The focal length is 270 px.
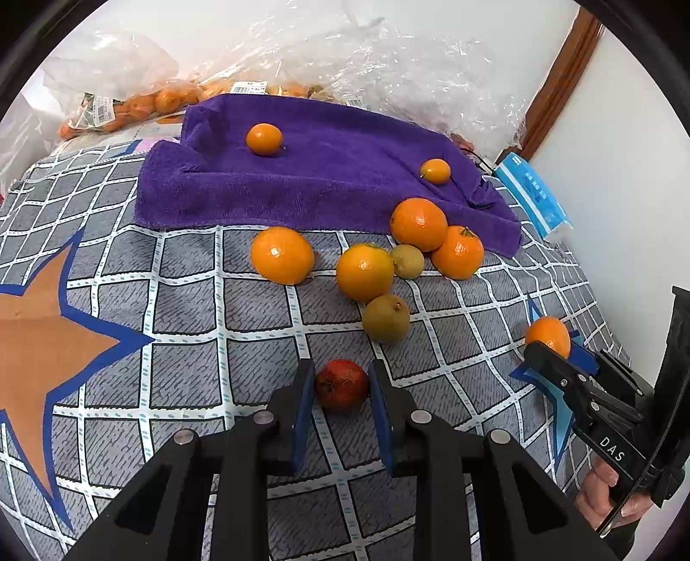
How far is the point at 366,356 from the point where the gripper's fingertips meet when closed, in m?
0.019

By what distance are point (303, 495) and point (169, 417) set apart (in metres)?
0.067

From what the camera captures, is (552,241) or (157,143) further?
(552,241)

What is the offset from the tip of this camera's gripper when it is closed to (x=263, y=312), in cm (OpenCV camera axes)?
(-4.1, -2.8, 0.8)

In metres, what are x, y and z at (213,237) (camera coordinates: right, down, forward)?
(-0.082, -0.040, 0.153)

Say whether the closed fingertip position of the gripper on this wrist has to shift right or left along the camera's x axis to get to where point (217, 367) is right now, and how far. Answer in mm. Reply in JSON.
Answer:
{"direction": "left", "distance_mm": 58}

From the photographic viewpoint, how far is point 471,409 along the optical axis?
13.5cm

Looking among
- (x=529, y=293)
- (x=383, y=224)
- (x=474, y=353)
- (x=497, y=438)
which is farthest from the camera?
(x=529, y=293)

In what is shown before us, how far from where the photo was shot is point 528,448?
0.131m

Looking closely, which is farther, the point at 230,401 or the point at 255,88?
the point at 255,88

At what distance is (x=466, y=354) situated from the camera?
0.539ft

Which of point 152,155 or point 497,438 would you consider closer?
point 497,438

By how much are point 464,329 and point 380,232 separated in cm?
9.6

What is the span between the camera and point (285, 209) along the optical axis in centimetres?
16.4

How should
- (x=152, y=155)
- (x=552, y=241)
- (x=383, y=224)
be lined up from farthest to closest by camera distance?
(x=552, y=241)
(x=383, y=224)
(x=152, y=155)

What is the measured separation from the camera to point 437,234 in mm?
173

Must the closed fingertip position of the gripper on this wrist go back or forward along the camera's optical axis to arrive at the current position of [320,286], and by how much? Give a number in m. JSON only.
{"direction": "forward", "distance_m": 0.028}

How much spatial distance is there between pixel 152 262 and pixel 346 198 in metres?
0.132

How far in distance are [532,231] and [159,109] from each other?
56.3 cm

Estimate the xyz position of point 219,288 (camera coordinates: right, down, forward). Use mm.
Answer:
(-67, -6, 136)

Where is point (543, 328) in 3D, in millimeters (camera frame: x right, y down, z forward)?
(142, 20, 145)

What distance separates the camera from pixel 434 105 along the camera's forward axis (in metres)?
0.299

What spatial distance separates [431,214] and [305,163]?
0.432 ft

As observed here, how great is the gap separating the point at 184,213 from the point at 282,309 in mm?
91

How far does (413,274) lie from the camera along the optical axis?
17.7cm

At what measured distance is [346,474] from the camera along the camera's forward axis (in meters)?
0.099

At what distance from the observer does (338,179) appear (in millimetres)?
224
